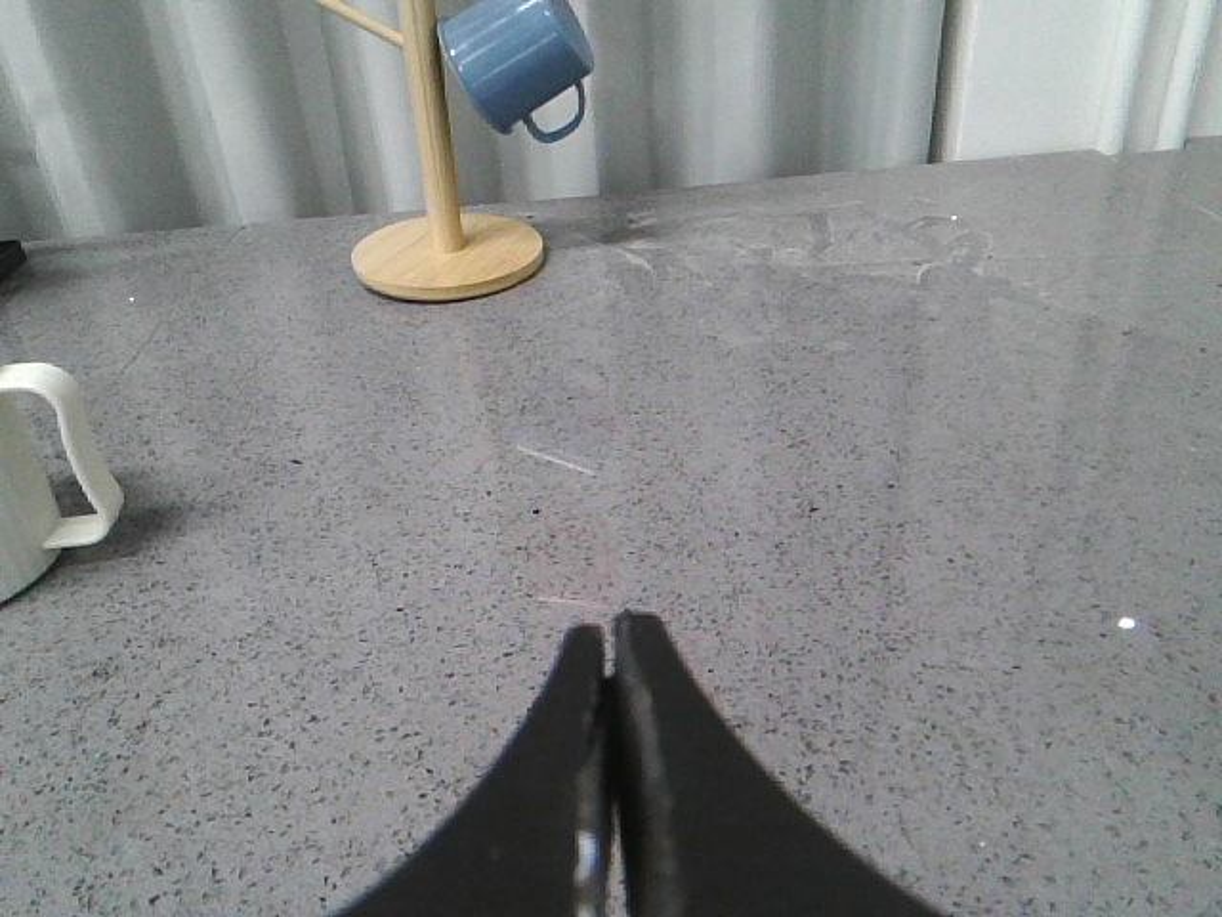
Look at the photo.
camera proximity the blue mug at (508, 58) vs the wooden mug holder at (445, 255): the blue mug
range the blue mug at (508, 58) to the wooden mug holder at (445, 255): 0.14 m
